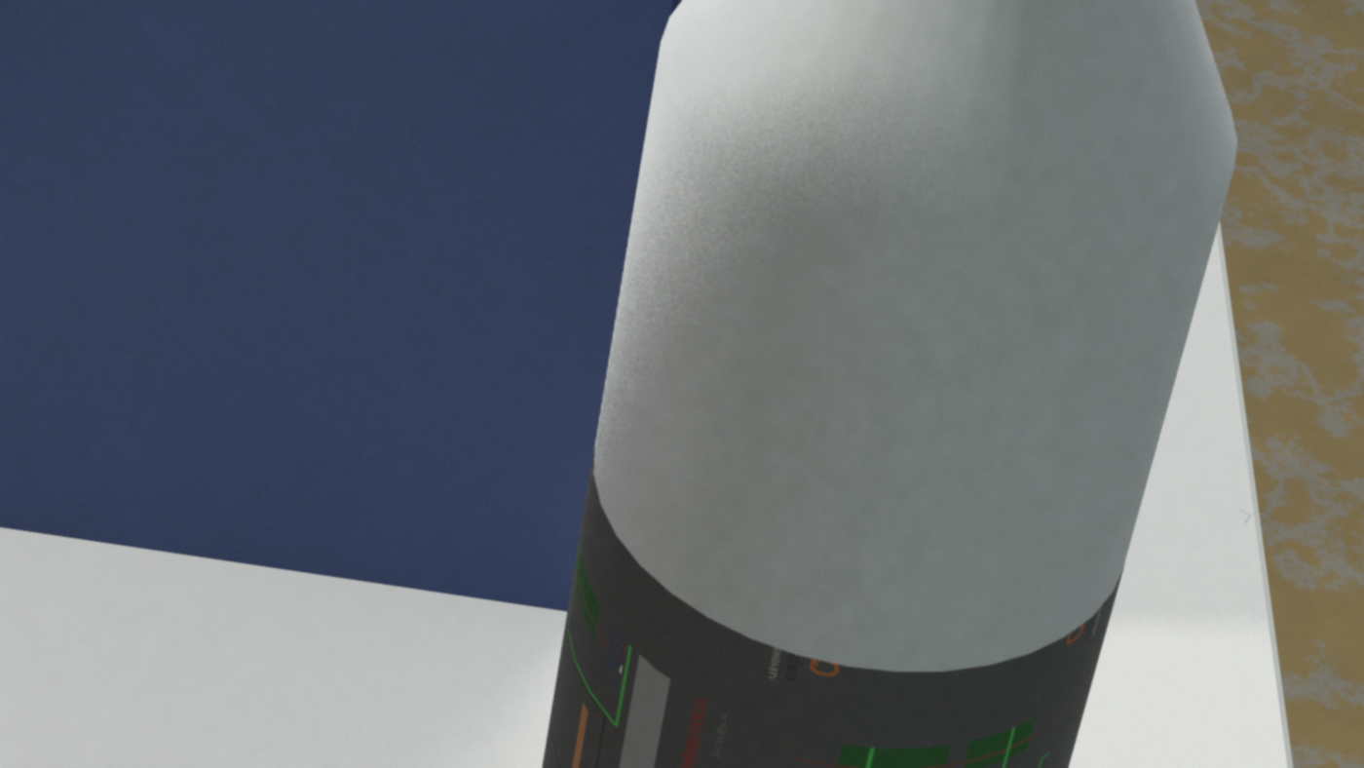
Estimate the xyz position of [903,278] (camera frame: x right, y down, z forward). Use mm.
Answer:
(31, -15, 534)

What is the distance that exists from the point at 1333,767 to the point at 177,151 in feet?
4.73

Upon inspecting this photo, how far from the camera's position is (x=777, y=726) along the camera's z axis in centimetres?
58.7

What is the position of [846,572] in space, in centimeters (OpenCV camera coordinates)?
(2.5, 2.8, 56.7)

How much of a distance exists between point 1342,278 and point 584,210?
1.79 metres

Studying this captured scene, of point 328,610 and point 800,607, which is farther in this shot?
point 328,610

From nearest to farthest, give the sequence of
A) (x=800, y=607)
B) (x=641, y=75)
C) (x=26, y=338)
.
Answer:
(x=800, y=607)
(x=641, y=75)
(x=26, y=338)

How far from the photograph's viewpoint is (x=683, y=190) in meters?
0.55

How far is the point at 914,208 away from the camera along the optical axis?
1.740ft

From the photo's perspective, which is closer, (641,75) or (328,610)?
(641,75)

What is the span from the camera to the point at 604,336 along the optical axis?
0.77 m

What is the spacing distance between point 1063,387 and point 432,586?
290 mm

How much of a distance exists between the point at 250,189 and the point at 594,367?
8.0 cm

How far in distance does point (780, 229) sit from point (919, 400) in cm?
3.3

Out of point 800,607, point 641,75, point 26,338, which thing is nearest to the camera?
point 800,607

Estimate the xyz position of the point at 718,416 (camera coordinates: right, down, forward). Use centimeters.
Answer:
(0.5, 0.5, 56.2)

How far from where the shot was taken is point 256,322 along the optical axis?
77.6cm

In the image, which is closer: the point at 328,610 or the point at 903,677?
the point at 903,677

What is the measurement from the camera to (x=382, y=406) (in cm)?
78.7

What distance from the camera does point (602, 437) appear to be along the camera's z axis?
59.9cm

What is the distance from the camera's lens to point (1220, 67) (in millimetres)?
2678

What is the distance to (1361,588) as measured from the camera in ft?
7.30

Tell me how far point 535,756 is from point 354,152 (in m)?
0.13
